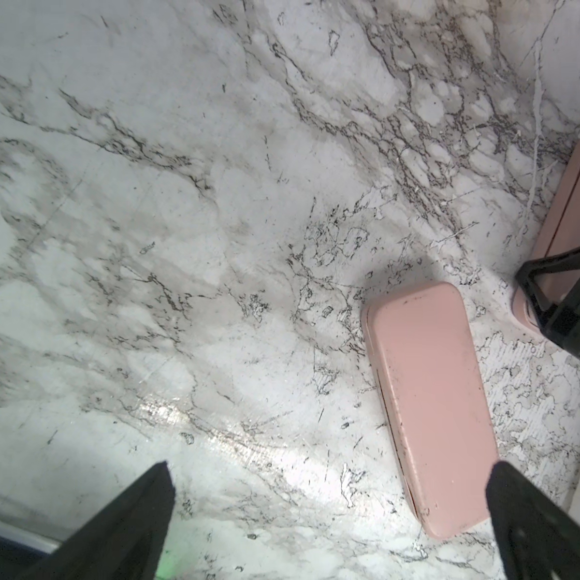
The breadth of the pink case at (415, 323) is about seven centimetres.
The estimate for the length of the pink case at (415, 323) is sixteen centimetres.
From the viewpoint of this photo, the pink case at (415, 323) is twenty-one centimetres away.
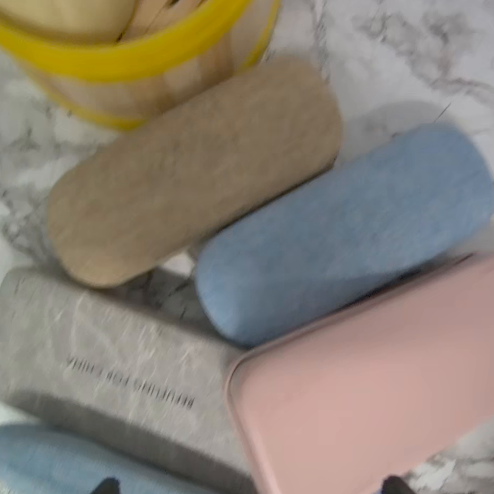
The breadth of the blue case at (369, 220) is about six centimetres.
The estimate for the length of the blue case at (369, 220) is fifteen centimetres.
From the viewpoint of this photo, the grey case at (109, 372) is eighteen centimetres away.
